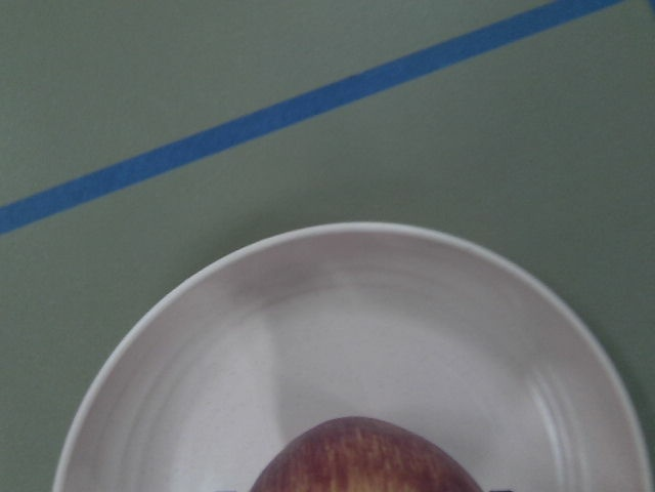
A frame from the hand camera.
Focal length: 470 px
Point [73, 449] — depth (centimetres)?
The depth is 14.9 centimetres.

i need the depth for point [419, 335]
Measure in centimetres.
Close to 17.5 centimetres.

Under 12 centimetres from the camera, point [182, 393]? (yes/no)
no

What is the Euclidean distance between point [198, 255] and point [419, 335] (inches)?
roughly 3.5 inches

